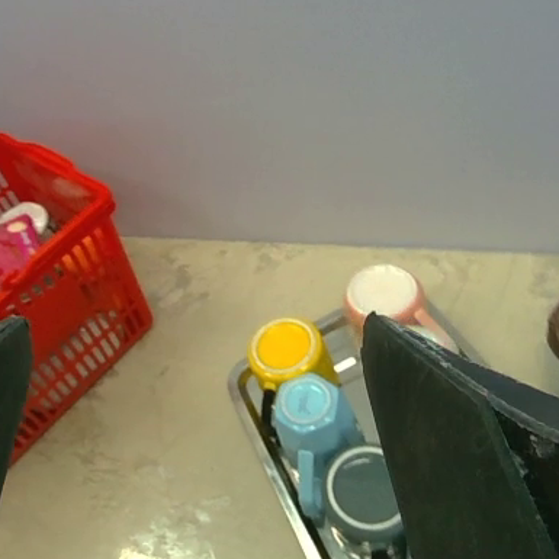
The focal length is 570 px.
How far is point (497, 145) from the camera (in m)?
0.597
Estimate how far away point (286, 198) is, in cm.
76.4
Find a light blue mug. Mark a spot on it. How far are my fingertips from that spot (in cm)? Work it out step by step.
Where the fingertips would meet: pixel (194, 327), depth ~ 14.9 cm
Light blue mug: pixel (315, 424), depth ~ 51.1 cm
Forward = object depth - fingertip depth = 51.1 - 14.9 = 36.2 cm
Right of the fingertips ~ 10.5 cm
Down from the fingertips ~ 13.1 cm
Distance = sqrt(forward**2 + right**2 + down**2) = sqrt(36.2**2 + 10.5**2 + 13.1**2) = 39.9 cm
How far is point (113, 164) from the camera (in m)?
0.841
